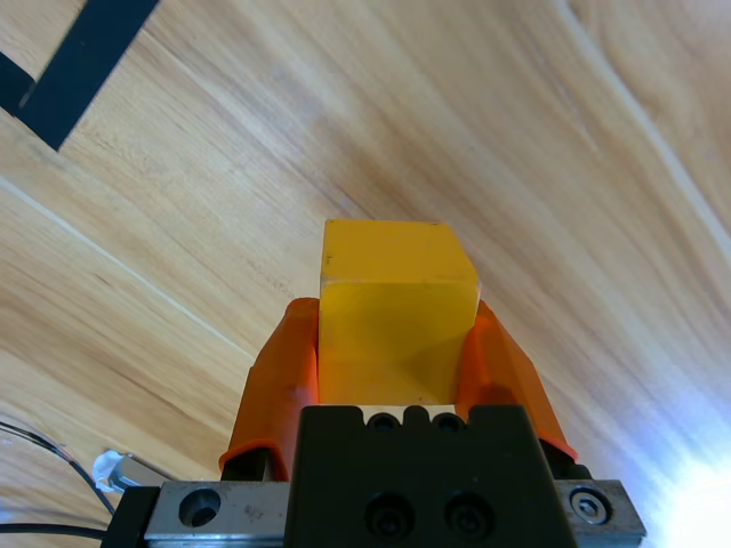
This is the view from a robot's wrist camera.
How much distance separates the camera from the yellow cube @ (394,301)? [millimetres] Format: JSON
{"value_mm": 115}
Check the photo: how much farther is the surface at (117,146) than the surface at (321,424)? [millimetres] Format: JSON
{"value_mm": 115}
Work out how much farther the surface at (344,122) lies from the camera than the surface at (366,262) does. [millimetres] Format: JSON
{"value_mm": 69}
How far from the surface at (366,262) is the surface at (117,146)? [millimetres] Format: JSON
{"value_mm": 141}
Estimate the camera's range to the surface at (446,53). [millimetres] Format: JSON
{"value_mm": 178}
